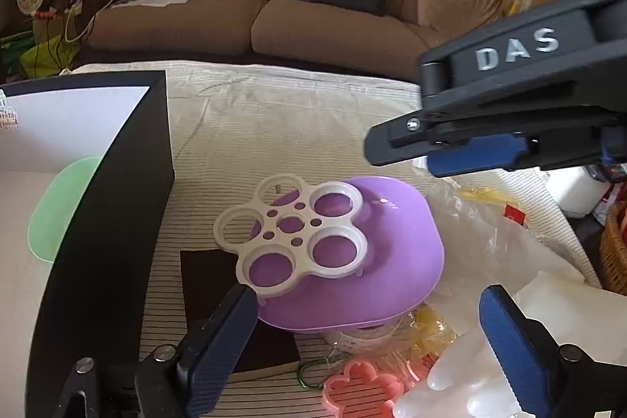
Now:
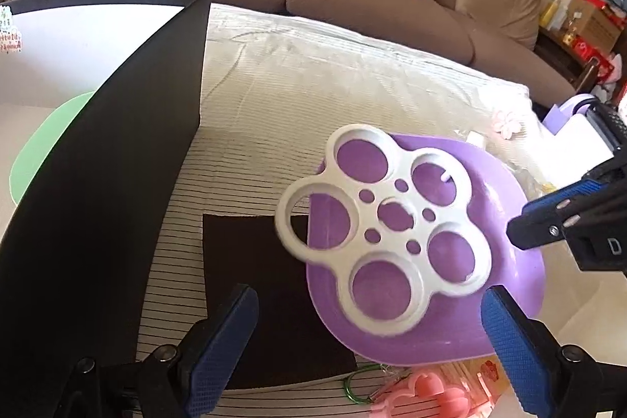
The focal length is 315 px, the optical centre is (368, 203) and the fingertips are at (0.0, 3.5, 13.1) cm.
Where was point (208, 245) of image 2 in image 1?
[185, 273]
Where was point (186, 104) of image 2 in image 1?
[161, 165]
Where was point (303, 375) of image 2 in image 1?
[257, 365]
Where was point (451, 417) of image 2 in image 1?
[388, 399]
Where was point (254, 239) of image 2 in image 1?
[222, 266]
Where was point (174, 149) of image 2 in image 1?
[156, 202]
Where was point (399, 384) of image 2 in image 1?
[338, 371]
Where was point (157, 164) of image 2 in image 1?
[142, 215]
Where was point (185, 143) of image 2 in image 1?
[164, 195]
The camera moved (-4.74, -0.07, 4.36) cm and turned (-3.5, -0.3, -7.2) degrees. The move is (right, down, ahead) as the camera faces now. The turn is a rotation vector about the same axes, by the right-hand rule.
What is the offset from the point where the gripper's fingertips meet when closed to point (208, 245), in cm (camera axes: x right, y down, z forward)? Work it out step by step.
Match in image 1: (185, 273)
Lens distortion: too large to triangulate
Depth ≈ 15.2 cm
Right of the camera ≈ -8.6 cm
Down from the camera ≈ 2.2 cm
From the fingertips = (right, down, depth) - fingertips = (-8.6, 2.2, 15.2) - (0.0, 3.5, 13.1) = (-8.6, -1.3, 2.1) cm
If I closed now, would that point be between the fingertips? no
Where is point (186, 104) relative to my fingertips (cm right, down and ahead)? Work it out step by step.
Match in image 1: (161, 165)
Lens distortion: too large to triangulate
Depth ≈ 17.8 cm
Right of the camera ≈ -12.2 cm
Down from the camera ≈ -6.6 cm
From the fingertips = (right, down, depth) - fingertips = (-12.2, -6.6, 17.8) - (0.0, 3.5, 13.1) = (-12.2, -10.1, 4.7) cm
If I closed now, would that point be between the fingertips? no
